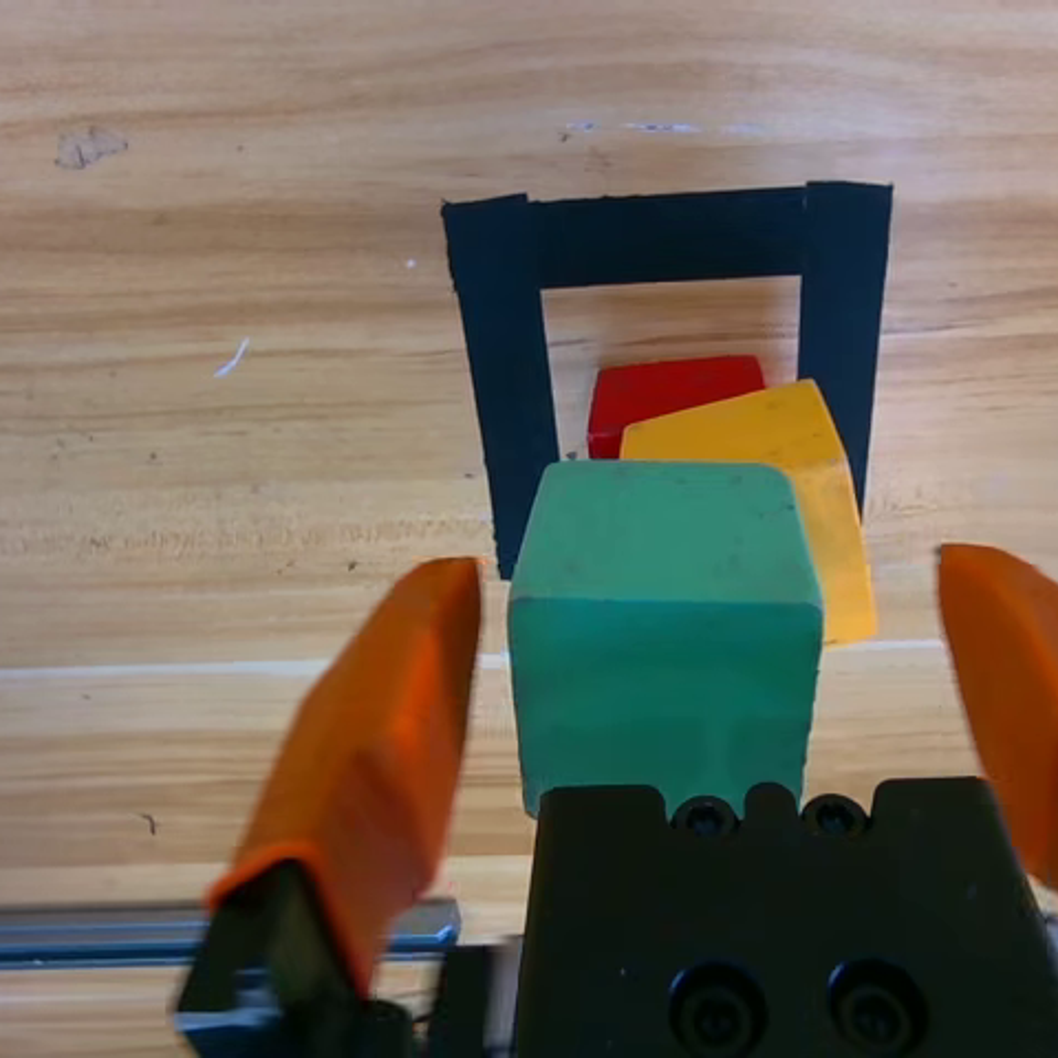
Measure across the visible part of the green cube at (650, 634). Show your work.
Physical span ≈ 3.9 cm
Edge pixels: (510, 639), (823, 629)
Apparent span = √((823 − 510)² + (639 − 629)²) = 313 px
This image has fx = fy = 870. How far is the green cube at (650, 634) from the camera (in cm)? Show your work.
Distance = focal length × physical span ÷ apparent span = 870 × 3.9 ÷ 313 = 10.8 cm
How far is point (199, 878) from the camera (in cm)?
31.7
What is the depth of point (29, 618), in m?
0.256
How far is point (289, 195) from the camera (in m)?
0.196
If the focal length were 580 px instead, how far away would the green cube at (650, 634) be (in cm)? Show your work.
Distance = focal length × physical span ÷ apparent span = 580 × 3.9 ÷ 313 = 7.2 cm
